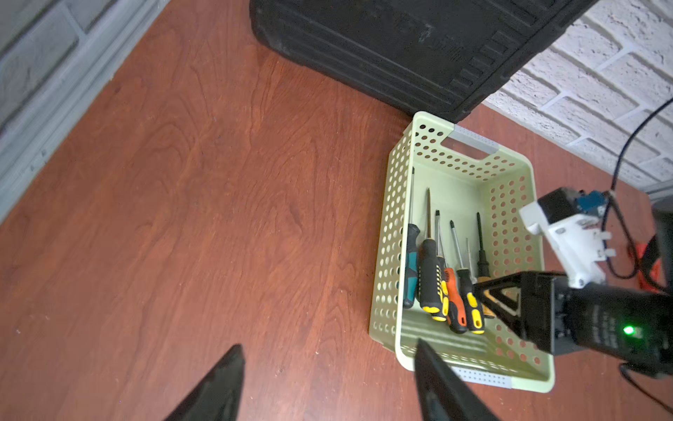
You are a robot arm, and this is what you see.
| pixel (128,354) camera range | 23.7cm |
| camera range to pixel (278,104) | 36.3cm |
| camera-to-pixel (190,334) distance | 25.5cm |
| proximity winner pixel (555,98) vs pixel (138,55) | pixel (138,55) |
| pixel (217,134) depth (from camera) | 32.3cm |
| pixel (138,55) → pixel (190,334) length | 35.2cm |
